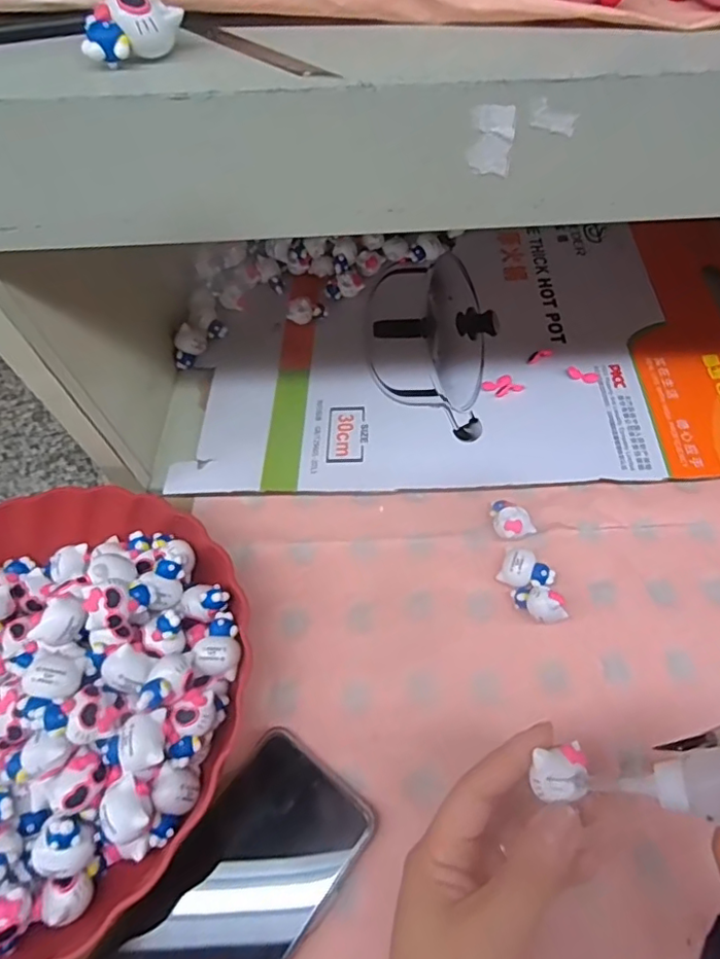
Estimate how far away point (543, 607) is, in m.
0.354
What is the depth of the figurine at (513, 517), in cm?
40.4
